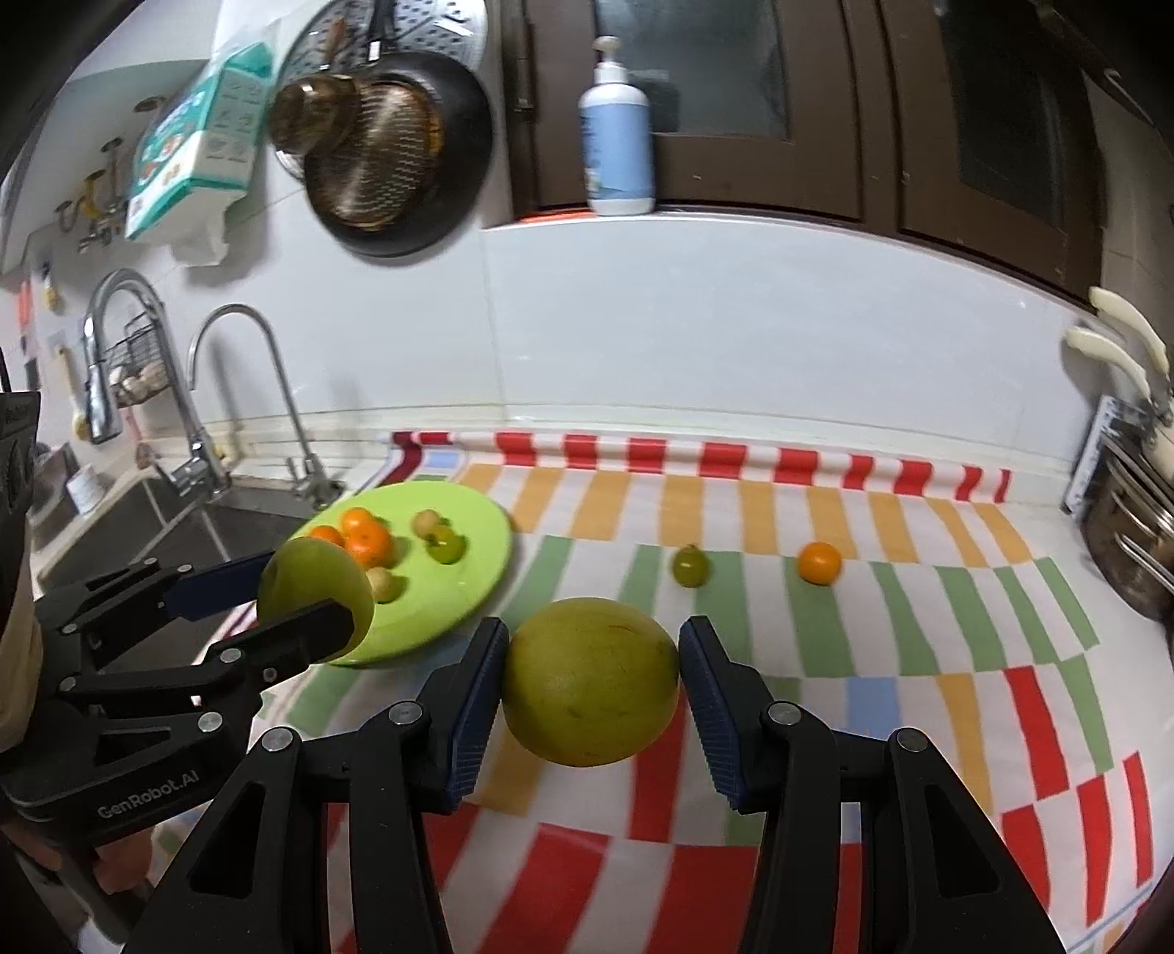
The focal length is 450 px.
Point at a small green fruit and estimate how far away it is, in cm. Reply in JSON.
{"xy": [690, 566], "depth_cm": 31.2}
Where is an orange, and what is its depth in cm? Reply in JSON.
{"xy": [819, 562], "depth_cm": 30.0}
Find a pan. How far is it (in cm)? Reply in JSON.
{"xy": [389, 169], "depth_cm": 29.3}
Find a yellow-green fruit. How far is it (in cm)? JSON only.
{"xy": [591, 683], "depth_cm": 9.8}
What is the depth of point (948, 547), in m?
0.323
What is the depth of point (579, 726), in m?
0.097
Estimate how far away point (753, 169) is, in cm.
33.3
